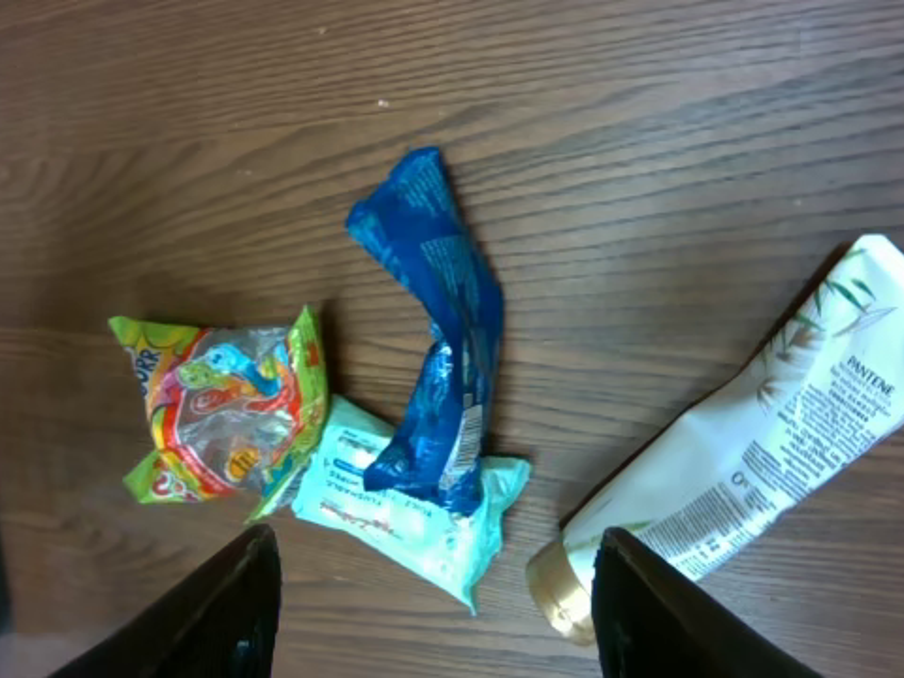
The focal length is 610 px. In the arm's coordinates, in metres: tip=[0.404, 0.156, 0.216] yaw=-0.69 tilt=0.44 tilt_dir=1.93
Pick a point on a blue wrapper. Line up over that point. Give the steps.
Blue wrapper: pixel (407, 226)
Where the gripper would land: (607, 317)
Gap right in the image ≈ -0.090 m
Gap up in the image ≈ 0.042 m
Image right, in the arm's axes = (cos(yaw), sin(yaw)) = (cos(-0.69), sin(-0.69)) = (0.771, -0.637)
Image up, in the arm's axes = (-sin(yaw), cos(yaw)) = (0.637, 0.771)
Move = gap right × image right + gap up × image up = -0.090 × (0.771, -0.637) + 0.042 × (0.637, 0.771) = (-0.043, 0.090) m
Target = tip + move = (0.404, 0.156) + (-0.043, 0.090) = (0.361, 0.246) m
Length of the move = √((-0.043)² + 0.090²) = 0.100 m
Already lined up (within 0.02 m)? 0.100 ≥ 0.02, so no
